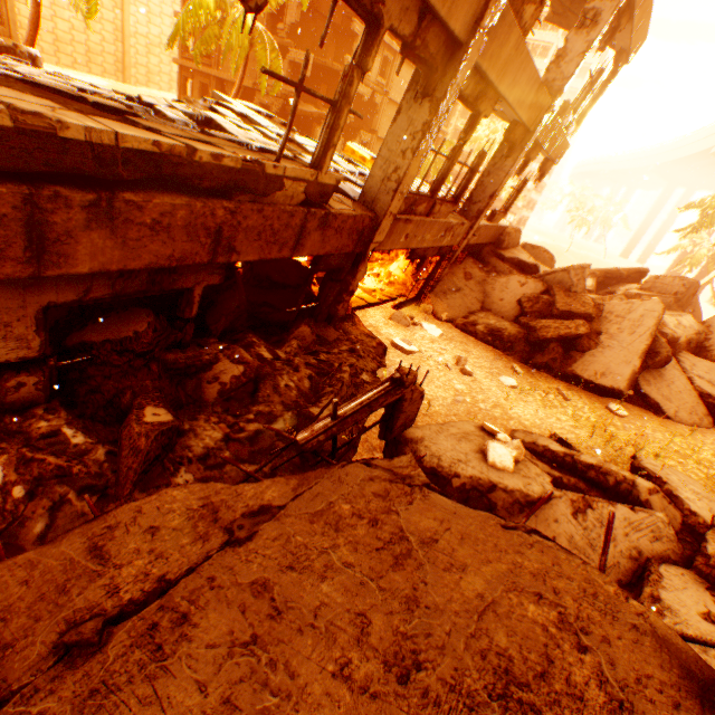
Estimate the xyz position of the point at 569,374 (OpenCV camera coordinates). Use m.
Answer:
(5.90, 0.48, 9.97)

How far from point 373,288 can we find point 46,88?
8.31 m

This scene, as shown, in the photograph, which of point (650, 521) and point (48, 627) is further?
point (650, 521)

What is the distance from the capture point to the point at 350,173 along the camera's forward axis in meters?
7.75

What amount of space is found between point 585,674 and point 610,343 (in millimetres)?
10588

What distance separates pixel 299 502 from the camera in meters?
2.72

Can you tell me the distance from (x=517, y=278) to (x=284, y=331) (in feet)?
27.7

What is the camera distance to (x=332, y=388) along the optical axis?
5.36 m

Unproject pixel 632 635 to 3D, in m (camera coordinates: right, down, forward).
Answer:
(1.33, 1.34, 1.73)

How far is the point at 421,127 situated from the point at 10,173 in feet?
15.5

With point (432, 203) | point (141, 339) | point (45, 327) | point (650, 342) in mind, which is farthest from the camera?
point (650, 342)

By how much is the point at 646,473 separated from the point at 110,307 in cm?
902

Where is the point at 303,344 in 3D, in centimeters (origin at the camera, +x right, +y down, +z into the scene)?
(-95, -23, 628)

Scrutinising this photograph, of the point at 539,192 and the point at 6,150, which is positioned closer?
the point at 6,150

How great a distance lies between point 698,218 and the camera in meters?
25.2

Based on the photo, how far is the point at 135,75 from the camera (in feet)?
198

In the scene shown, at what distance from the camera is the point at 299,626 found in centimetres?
182

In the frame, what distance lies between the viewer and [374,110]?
106 feet

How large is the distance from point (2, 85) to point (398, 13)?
3790mm

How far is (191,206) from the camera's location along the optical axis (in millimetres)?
3236

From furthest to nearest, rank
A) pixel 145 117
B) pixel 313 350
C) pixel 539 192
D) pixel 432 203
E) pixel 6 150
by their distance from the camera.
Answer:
pixel 539 192 → pixel 432 203 → pixel 313 350 → pixel 145 117 → pixel 6 150

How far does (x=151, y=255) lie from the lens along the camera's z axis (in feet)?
10.7

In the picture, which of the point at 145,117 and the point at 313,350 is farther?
the point at 313,350
